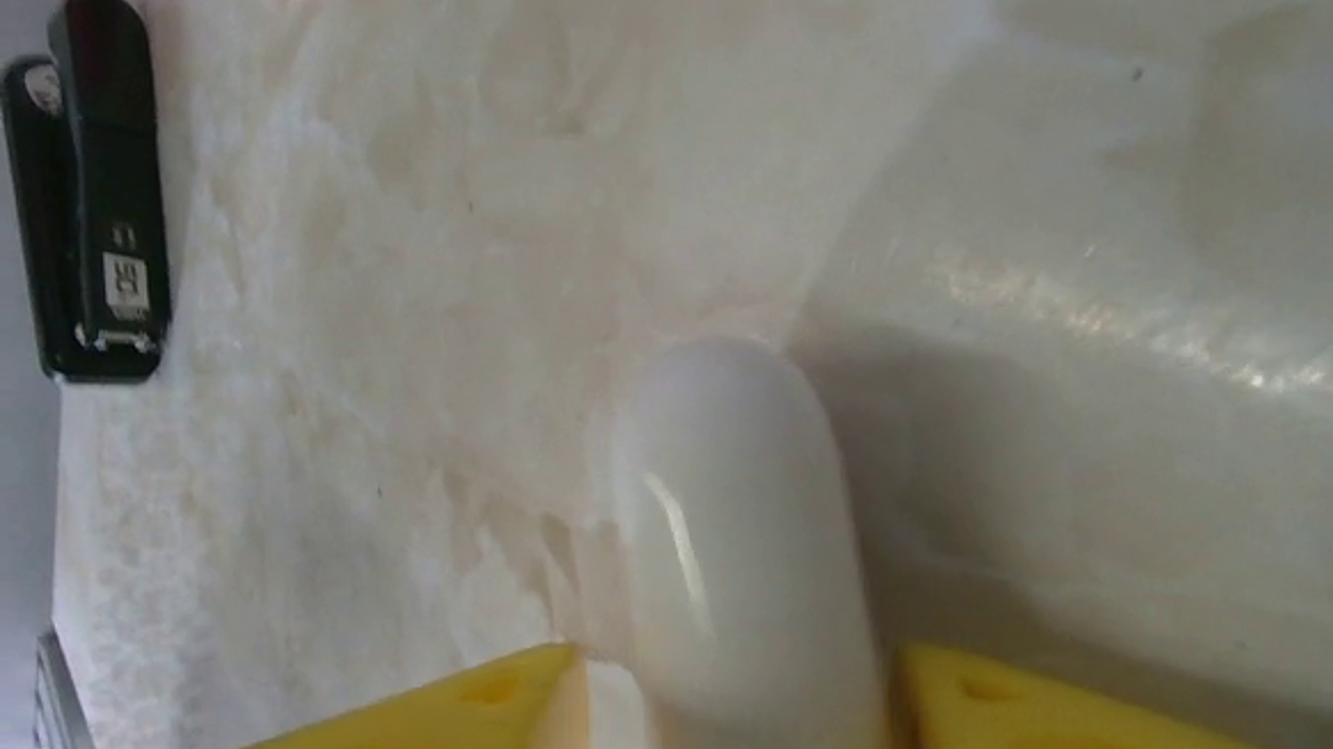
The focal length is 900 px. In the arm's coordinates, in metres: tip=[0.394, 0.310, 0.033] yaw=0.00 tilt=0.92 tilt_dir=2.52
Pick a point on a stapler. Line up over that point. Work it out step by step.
Stapler: at (79, 104)
Where the gripper would land: (739, 689)
Offset right in the image ≈ -0.345 m
Offset up in the image ≈ 0.139 m
Image right, in the arm's axes = (cos(yaw), sin(yaw)) = (cos(0.00), sin(0.00)) = (1.000, 0.000)
Image up, in the arm's axes = (-sin(yaw), cos(yaw)) = (0.000, 1.000)
Move = offset right * image right + offset up * image up = -0.345 * (1.000, 0.000) + 0.139 * (0.000, 1.000) = (-0.345, 0.139) m
New position = tip + move = (0.394, 0.310) + (-0.345, 0.139) = (0.049, 0.449) m
Length of the move = sqrt((-0.345)^2 + 0.139^2) = 0.372 m
Lined up already (within 0.02 m)? 0.372 >= 0.02, so no
